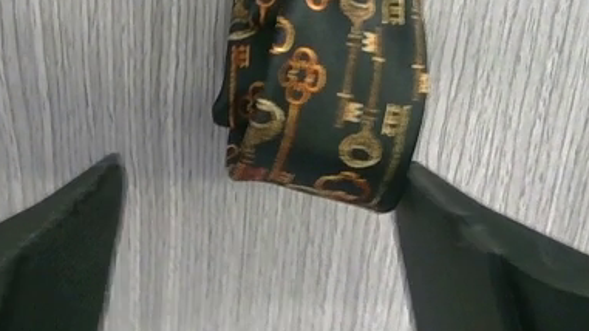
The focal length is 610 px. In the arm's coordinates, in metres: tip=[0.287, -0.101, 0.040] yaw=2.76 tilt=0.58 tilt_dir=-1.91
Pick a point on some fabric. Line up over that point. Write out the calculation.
Fabric: pixel (319, 104)
Going straight down, the gripper lands at: (264, 170)
Error right in the picture ~ 0.012 m
Error up in the picture ~ 0.021 m
Picture right, in the arm's axes = (cos(yaw), sin(yaw)) = (cos(2.76), sin(2.76)) = (-0.928, 0.372)
Picture up, in the arm's axes = (-sin(yaw), cos(yaw)) = (-0.372, -0.928)
Move = error right * picture right + error up * picture up = 0.012 * (-0.928, 0.372) + 0.021 * (-0.372, -0.928) = (-0.019, -0.015) m
Target = tip + move = (0.287, -0.101) + (-0.019, -0.015) = (0.268, -0.116) m
Distance to move = sqrt((-0.019)**2 + (-0.015)**2) = 0.024 m
Already lined up (within 0.02 m)? 0.024 >= 0.02, so no
